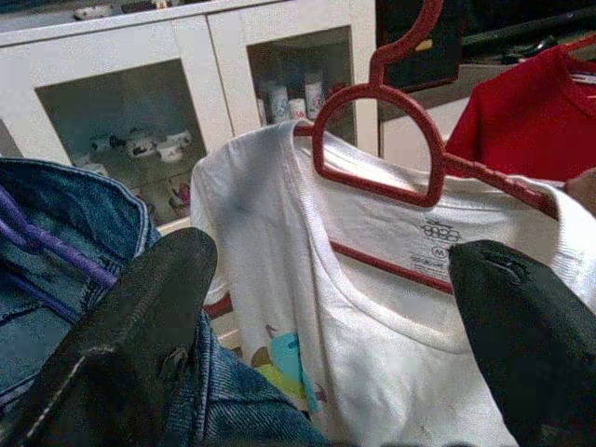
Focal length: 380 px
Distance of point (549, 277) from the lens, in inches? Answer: Approximately 2.8 inches.
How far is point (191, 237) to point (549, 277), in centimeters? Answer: Approximately 7.7 centimeters.
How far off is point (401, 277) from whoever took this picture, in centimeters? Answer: Approximately 28.0 centimeters.
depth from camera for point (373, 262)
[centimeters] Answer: Approximately 28.1 centimeters.
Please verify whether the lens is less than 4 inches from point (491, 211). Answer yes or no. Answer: No.
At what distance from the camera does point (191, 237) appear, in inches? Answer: Approximately 3.6 inches.
